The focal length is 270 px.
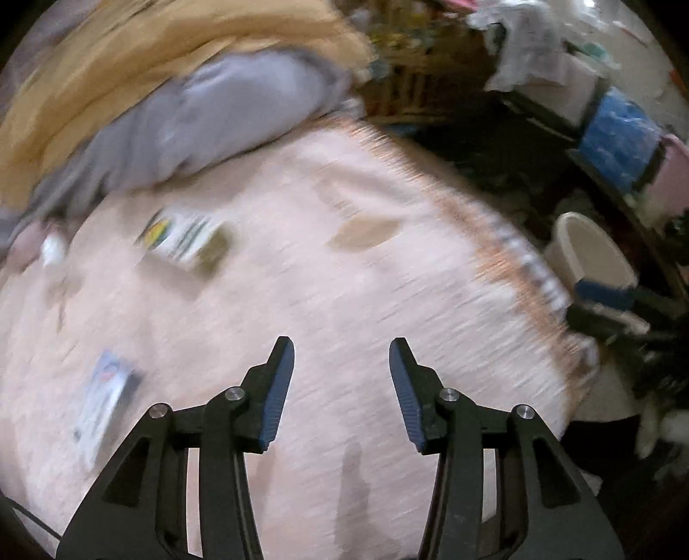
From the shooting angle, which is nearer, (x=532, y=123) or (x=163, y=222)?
(x=163, y=222)

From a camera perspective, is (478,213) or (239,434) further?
(478,213)

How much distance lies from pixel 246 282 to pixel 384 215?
146 mm

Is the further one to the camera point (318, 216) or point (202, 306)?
point (318, 216)

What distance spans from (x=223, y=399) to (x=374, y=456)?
0.115 m

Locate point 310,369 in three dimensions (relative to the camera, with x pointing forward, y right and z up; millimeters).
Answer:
(179, -21, -62)

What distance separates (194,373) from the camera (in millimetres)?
180

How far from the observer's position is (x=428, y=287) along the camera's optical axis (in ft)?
0.689

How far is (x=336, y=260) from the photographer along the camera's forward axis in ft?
0.761

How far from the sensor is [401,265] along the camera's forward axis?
224 mm

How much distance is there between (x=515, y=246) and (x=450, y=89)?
1.164m

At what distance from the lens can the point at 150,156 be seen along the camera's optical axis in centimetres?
24.2

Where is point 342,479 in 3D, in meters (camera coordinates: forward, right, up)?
(0.132, 0.001, -0.123)

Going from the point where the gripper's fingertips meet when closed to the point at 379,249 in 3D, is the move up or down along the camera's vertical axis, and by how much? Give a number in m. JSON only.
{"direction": "up", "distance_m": 0.064}

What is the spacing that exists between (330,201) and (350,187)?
28mm

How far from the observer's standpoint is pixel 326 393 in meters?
0.168

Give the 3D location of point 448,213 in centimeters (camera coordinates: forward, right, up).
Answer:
(25.6, 11.2, 7.1)

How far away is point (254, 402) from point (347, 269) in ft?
0.532

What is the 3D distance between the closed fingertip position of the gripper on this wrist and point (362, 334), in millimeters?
63

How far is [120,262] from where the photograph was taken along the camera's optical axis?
23.4 cm

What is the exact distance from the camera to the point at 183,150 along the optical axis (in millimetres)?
223

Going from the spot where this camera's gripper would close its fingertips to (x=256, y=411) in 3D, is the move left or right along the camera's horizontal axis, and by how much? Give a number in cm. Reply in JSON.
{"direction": "left", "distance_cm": 2.6}

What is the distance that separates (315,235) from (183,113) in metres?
0.202

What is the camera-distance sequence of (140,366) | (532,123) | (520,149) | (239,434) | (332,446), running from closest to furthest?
1. (239,434)
2. (332,446)
3. (140,366)
4. (532,123)
5. (520,149)

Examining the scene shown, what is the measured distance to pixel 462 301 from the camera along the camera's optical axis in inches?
7.93

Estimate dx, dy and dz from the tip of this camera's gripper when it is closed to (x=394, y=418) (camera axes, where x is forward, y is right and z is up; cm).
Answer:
(2.3, 3.5, -5.4)

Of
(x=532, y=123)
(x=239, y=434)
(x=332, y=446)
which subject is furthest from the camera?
(x=532, y=123)
